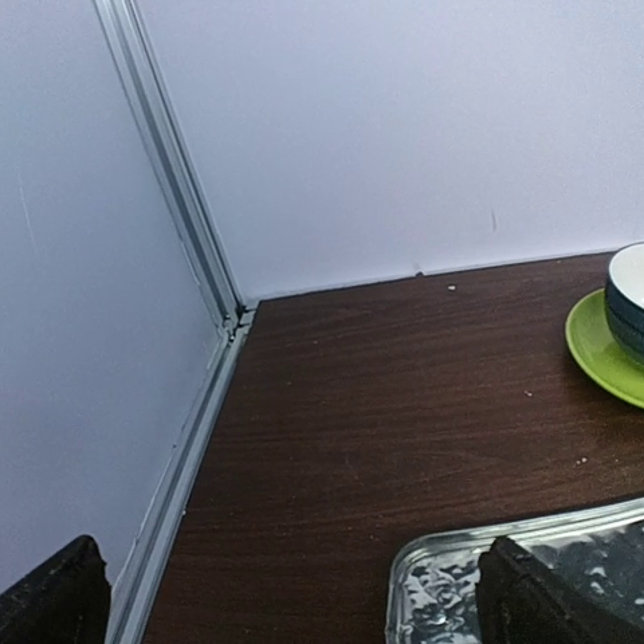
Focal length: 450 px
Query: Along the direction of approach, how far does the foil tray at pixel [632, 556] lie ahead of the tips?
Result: 4.2 centimeters
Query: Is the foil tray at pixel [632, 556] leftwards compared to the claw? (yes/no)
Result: no
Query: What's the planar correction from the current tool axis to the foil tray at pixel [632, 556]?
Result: right 17.3 centimeters, down 8.2 centimeters
